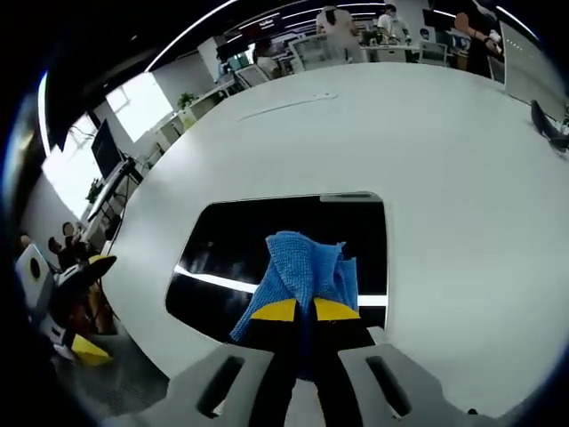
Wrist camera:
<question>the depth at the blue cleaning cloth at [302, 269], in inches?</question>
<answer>around 4.4 inches</answer>
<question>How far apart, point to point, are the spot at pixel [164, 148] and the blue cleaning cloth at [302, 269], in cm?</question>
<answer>around 491.8 centimetres</answer>
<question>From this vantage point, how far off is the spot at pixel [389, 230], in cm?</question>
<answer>around 14.7 centimetres</answer>
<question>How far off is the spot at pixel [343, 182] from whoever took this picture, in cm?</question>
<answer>around 20.0 centimetres</answer>
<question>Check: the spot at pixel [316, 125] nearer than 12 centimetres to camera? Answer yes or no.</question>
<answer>no</answer>
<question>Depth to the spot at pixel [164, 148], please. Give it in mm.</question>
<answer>around 3499 millimetres</answer>
